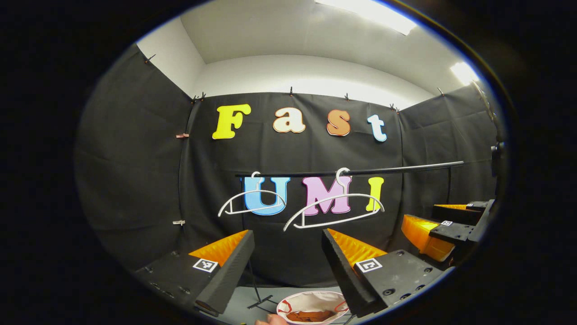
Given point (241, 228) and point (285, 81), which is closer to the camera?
point (241, 228)

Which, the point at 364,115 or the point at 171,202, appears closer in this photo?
the point at 171,202

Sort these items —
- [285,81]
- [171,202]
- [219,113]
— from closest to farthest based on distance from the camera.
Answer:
[171,202] < [219,113] < [285,81]

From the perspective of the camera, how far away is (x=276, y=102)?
105.9 centimetres

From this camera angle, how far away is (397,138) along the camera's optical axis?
103.7cm

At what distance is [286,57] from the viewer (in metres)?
1.233

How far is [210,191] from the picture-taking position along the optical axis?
2.928 ft

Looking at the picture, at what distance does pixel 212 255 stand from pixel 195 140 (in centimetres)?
111.0

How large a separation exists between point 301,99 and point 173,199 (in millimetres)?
1310

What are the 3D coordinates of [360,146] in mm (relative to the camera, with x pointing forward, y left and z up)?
(1044, -584, 165)

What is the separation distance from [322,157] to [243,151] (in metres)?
0.565

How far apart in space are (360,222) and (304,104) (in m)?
1.132

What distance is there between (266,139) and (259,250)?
0.904 meters

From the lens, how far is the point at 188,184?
86.4 cm

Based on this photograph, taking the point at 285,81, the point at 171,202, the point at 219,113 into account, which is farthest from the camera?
the point at 285,81

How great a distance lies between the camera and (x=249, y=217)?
0.877 meters

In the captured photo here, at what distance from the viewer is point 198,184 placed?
34.97 inches

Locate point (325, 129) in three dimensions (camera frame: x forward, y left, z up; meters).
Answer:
(1.046, -0.292, 0.298)

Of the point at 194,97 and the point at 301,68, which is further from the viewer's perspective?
the point at 301,68

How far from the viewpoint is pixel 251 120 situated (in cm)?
101.0

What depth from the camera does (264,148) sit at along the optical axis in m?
0.989

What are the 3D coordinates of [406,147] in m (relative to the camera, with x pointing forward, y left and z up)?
(0.976, -1.085, 0.169)

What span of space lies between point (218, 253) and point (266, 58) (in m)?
1.873
